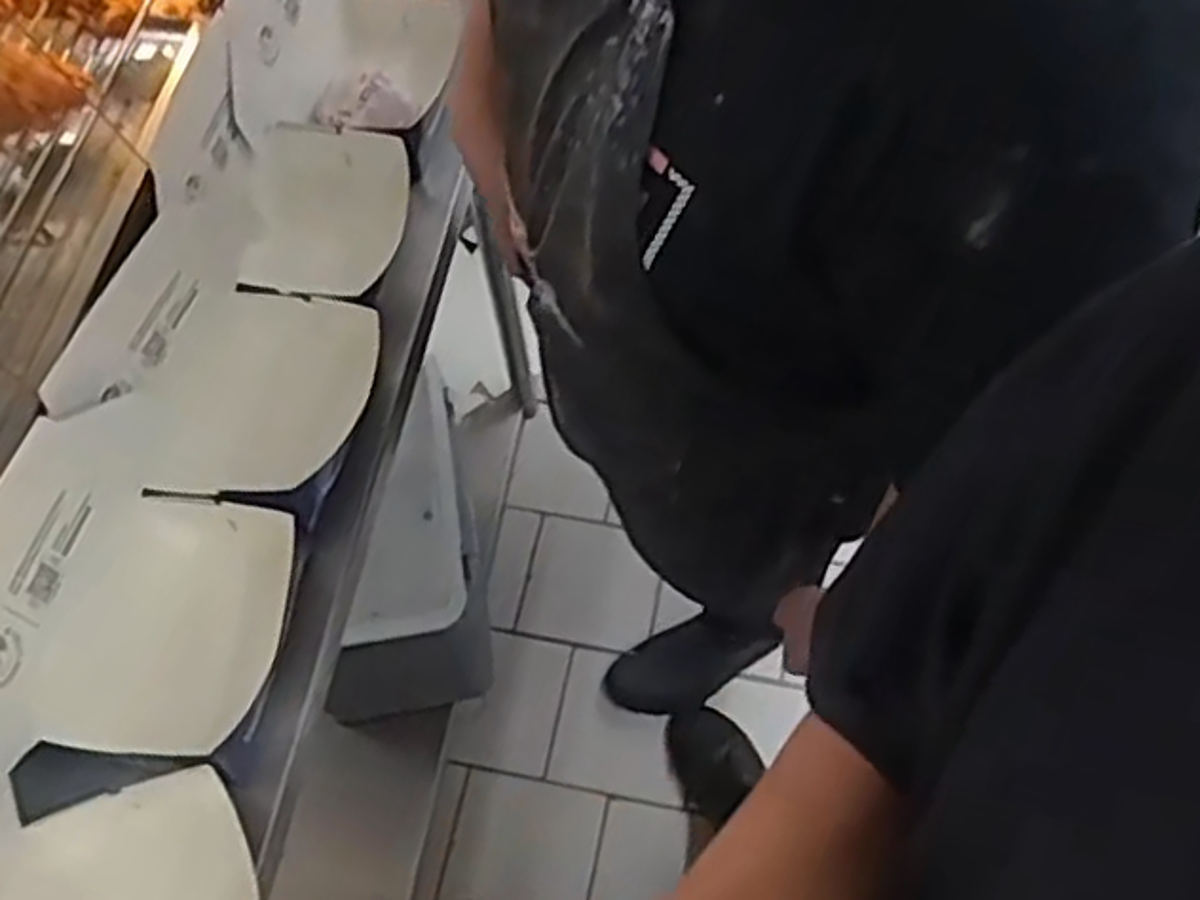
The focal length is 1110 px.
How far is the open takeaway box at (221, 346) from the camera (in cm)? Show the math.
Edge pixels: (100, 297), (336, 451)
Real span ≈ 20.5 cm
Span in pixels = sqrt((336 - 100)^2 + (451 - 297)^2) = 282 px
Distance from the camera = focal length * real span / span in pixels = 1110 * 20.5 / 282 = 80.7 cm
